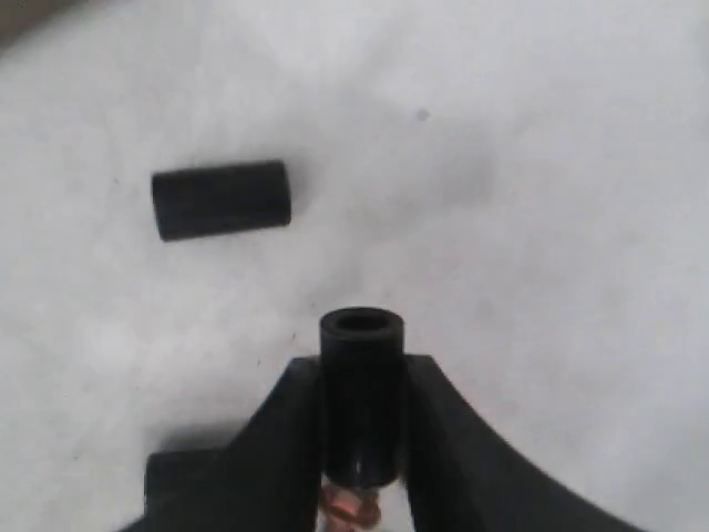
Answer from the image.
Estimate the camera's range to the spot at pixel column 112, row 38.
12.2cm.
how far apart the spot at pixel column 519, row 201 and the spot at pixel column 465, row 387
6.0cm.
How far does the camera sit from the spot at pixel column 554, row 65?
15.5cm.
